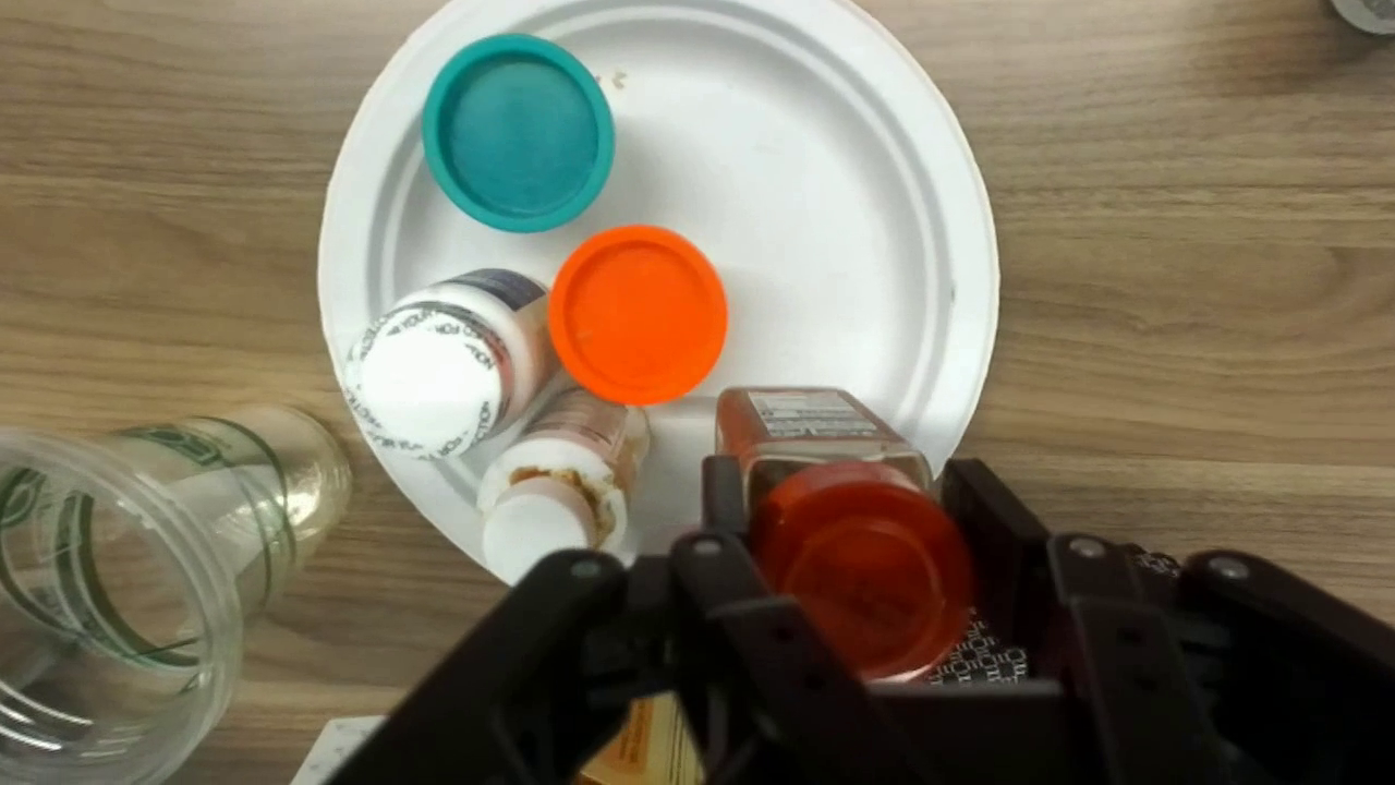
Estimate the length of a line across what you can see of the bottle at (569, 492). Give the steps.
True span ≈ 3.9 cm
Edges: (487, 470), (627, 509)
Span in the image = √((627 - 487)² + (509 - 470)²) = 145 px
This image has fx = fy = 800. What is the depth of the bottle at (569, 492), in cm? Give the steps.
Distance = focal length × true span / span in the image = 800 × 3.9 / 145 = 21.5 cm
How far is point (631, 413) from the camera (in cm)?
26.9
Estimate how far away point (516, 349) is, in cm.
21.4
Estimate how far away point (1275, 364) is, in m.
0.278
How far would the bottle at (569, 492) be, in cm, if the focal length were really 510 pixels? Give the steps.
Distance = focal length × true span / span in the image = 510 × 3.9 / 145 = 13.7 cm
